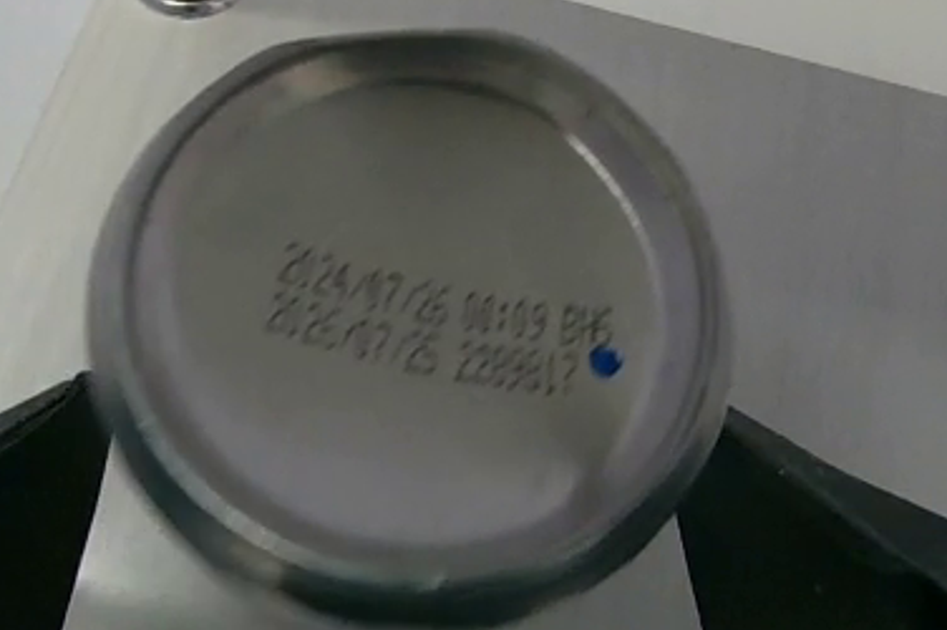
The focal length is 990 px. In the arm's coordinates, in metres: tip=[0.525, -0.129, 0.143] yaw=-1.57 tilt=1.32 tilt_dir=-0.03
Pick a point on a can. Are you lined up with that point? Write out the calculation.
Can: pixel (409, 323)
Where the gripper would land, going straight down: (385, 410)
Offset right in the picture ≈ -0.003 m
Offset up in the picture ≈ -0.017 m (measured in the arm's xy plane; from this camera angle, the point appears above the landing spot)
Picture right, in the arm's axes = (cos(yaw), sin(yaw)) = (cos(-1.57), sin(-1.57)) = (0.001, -1.000)
Picture up, in the arm's axes = (-sin(yaw), cos(yaw)) = (1.000, 0.001)
Move = offset right × picture right + offset up × picture up = -0.003 × (0.001, -1.000) + (-0.017) × (1.000, 0.001) = (-0.017, 0.003) m
New position = tip + move = (0.525, -0.129) + (-0.017, 0.003) = (0.508, -0.126) m
Distance to move = √((-0.017)² + 0.003²) = 0.017 m
Lined up (within 0.02 m)? 0.017 < 0.02, so yes
